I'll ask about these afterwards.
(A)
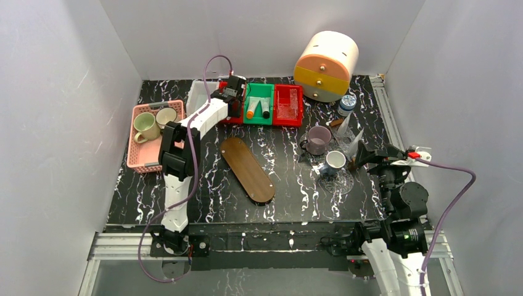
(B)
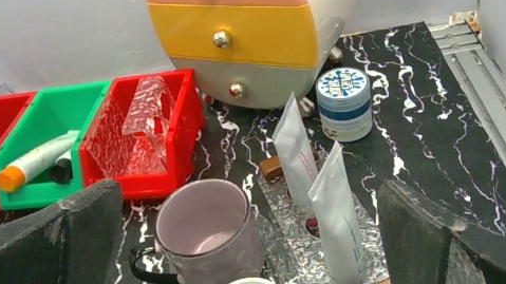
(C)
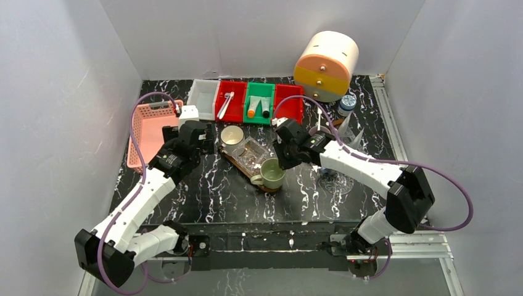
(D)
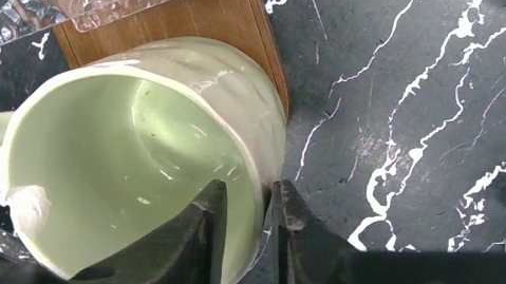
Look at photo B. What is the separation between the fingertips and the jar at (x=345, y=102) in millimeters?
395
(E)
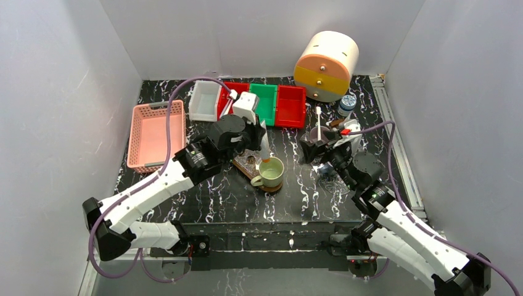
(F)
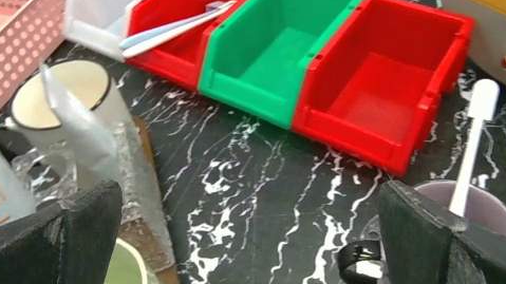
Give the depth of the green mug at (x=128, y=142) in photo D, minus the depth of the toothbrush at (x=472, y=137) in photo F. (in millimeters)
-119
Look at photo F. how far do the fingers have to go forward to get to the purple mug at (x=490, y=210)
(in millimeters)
80
